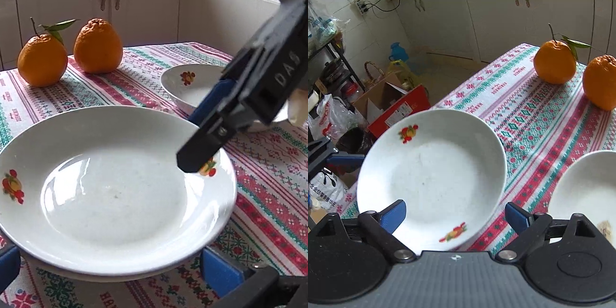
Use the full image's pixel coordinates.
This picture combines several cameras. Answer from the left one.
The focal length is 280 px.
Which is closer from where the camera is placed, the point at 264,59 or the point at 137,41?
the point at 264,59

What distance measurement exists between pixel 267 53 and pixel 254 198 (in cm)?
13.9

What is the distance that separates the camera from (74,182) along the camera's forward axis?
0.686 ft

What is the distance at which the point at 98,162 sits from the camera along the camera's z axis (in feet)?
0.751

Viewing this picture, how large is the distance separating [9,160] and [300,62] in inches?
7.86

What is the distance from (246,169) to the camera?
0.270m

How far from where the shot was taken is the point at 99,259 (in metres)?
0.157

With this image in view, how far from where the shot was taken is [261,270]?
3.62 inches

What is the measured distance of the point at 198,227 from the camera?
6.88 inches

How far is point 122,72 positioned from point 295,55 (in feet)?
1.207

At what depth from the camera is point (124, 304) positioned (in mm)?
151

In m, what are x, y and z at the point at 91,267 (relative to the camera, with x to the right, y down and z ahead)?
(-0.028, 0.053, 0.122)

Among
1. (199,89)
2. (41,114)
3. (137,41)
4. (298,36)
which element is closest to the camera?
(298,36)

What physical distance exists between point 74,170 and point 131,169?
4.6cm

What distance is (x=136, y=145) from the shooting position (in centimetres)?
24.6

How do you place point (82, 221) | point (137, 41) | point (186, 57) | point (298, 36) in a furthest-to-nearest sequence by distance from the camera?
point (137, 41) > point (186, 57) > point (82, 221) > point (298, 36)

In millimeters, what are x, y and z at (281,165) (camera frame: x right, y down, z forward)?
(138, 9, 283)

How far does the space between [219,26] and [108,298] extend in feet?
3.884

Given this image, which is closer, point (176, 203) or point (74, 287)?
point (74, 287)

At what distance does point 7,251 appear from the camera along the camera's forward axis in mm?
108

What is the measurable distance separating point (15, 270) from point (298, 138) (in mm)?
346

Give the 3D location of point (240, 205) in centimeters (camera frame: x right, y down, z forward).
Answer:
(7.4, 4.1, 22.9)

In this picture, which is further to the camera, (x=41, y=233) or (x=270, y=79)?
(x=41, y=233)
